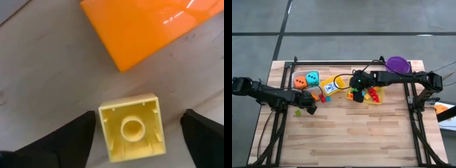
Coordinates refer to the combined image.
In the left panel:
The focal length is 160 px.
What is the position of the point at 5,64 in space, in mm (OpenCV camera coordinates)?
(-70, -13, 113)

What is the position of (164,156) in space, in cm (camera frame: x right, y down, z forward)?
(3.7, 5.0, 10.9)

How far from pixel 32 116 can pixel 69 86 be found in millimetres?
34

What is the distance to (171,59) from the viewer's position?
0.339ft

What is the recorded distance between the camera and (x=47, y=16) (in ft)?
0.353

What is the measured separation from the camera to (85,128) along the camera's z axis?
0.087 m

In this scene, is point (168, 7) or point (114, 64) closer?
point (168, 7)

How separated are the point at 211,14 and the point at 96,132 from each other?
0.311 feet

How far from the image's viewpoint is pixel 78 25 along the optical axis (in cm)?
10.6

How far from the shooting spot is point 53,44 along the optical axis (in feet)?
0.357

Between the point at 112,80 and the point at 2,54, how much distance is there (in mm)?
75

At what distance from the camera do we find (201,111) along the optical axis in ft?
0.344

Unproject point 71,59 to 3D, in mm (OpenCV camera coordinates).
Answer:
(-26, -16, 109)

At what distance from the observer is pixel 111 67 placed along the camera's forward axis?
10.7 cm

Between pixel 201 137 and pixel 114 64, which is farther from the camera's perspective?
pixel 114 64

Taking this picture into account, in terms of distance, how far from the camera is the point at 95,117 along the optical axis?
0.352ft

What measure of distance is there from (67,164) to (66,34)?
7.7 cm

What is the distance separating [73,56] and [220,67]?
3.78 inches

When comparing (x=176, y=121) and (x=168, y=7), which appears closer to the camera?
(x=168, y=7)

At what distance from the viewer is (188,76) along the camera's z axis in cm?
10.3
